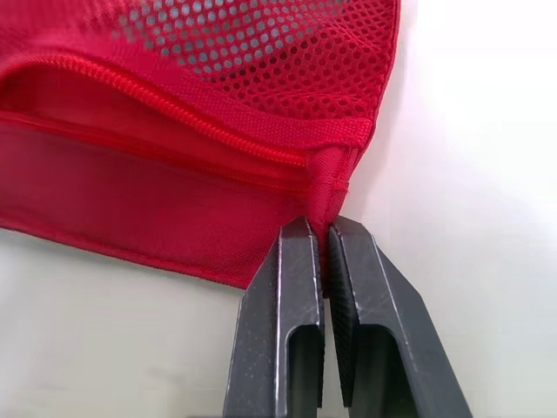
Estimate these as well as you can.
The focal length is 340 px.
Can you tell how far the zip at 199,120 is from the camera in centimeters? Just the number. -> 10.0
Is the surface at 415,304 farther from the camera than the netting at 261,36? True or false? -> False
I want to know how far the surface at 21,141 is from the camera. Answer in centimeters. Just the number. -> 10.9
